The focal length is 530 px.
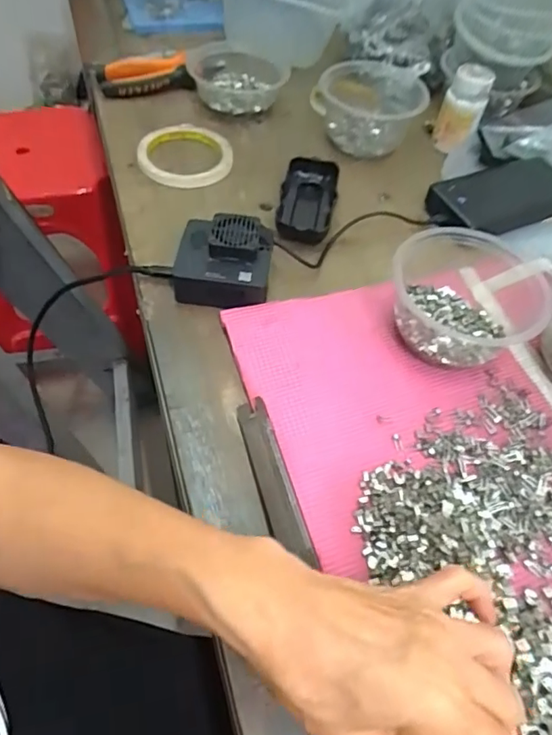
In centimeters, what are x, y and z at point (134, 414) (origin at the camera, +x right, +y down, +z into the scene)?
(-30.0, 10.0, 112.3)

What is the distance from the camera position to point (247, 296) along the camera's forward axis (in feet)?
1.402

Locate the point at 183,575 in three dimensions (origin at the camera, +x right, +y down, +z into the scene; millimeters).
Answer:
(-42, 96, 243)

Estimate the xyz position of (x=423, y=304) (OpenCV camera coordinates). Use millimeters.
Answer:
(120, -51, 429)

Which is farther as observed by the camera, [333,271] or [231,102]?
[231,102]

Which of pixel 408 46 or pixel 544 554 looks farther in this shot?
pixel 408 46

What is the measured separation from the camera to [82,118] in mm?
955

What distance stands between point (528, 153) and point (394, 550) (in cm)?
46.7

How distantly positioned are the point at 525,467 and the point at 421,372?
99 millimetres

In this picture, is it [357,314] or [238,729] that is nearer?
[238,729]

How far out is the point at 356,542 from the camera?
33.2cm

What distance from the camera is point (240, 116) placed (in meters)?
0.591

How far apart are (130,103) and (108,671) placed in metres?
0.598

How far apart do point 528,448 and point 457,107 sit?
0.384 metres

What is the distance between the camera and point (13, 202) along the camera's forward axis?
70.5 centimetres

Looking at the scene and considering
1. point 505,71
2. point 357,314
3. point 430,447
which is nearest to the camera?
point 430,447

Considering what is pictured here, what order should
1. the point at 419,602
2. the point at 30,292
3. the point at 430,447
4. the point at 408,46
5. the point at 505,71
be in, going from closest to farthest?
the point at 419,602 < the point at 430,447 < the point at 505,71 < the point at 408,46 < the point at 30,292

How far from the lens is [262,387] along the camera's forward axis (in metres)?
0.392

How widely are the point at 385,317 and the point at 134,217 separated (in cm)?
26.6

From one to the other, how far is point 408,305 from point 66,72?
1.340 metres

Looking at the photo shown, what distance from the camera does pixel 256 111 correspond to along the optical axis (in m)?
0.598

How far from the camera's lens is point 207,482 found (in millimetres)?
359

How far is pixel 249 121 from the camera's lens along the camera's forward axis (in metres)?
0.595
